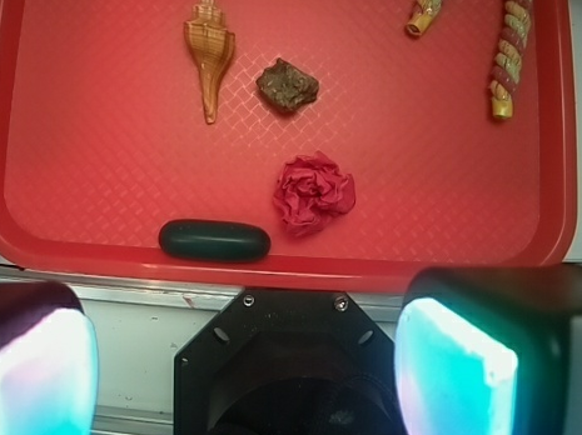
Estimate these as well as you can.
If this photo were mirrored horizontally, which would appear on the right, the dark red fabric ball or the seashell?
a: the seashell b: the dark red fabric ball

a

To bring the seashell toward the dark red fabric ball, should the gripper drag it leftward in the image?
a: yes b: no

b

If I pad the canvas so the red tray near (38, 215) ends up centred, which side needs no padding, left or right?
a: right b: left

a

